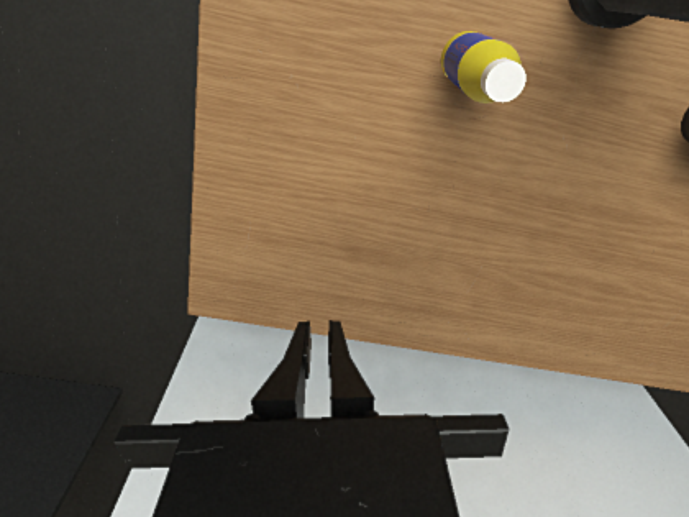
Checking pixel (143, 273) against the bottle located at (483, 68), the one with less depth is the bottle located at (483, 68).
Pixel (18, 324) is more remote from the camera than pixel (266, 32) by 114.1 cm.
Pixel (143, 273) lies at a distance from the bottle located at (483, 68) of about 134.6 cm.
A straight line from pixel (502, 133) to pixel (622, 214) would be 19.5 cm long.
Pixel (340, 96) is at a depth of 41.5 cm.
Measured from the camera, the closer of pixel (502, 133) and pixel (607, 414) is pixel (502, 133).
